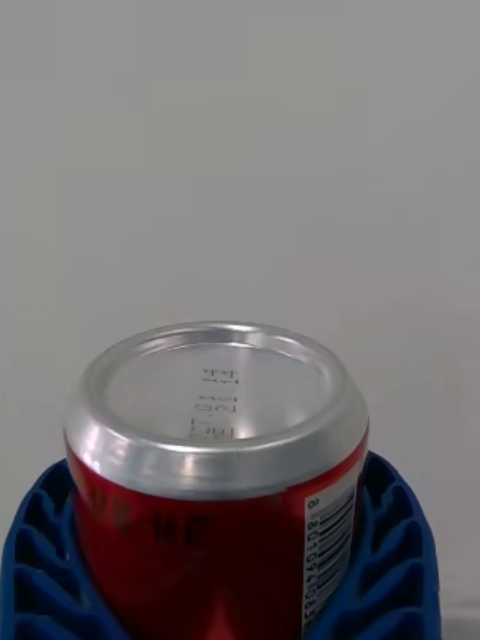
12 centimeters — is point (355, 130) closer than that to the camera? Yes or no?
no
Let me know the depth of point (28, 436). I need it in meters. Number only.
0.293
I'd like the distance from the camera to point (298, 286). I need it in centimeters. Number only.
27.2
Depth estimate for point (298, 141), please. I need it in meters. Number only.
0.259
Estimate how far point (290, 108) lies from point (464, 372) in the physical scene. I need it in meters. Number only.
0.147
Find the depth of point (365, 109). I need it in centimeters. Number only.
25.5
